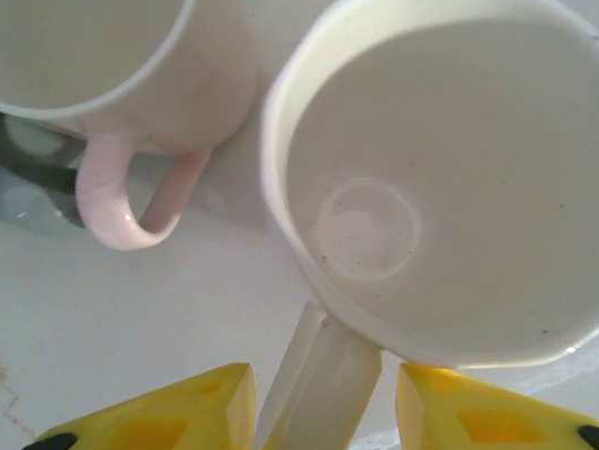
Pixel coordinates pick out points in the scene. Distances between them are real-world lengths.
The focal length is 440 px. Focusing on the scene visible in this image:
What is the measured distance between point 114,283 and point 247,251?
2.68 inches

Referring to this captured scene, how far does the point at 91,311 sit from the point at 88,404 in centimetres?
4.5

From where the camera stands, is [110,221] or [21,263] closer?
[110,221]

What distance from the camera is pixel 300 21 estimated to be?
0.687 feet

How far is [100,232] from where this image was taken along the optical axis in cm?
12.7

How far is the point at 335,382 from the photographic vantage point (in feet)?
0.297

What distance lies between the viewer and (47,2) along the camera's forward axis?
0.439ft

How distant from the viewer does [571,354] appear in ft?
0.605

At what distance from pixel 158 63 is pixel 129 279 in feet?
0.450

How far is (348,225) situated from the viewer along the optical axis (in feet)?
0.592

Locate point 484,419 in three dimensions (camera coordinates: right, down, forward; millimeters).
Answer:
(30, 31, 70)

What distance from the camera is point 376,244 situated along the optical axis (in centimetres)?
17.9

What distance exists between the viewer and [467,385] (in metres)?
0.077

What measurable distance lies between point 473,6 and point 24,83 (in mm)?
117

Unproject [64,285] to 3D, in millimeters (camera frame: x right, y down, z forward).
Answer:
(-116, 30, 223)

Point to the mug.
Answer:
(464, 176)

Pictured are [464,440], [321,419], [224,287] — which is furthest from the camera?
[224,287]

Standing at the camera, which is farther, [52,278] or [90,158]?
[52,278]
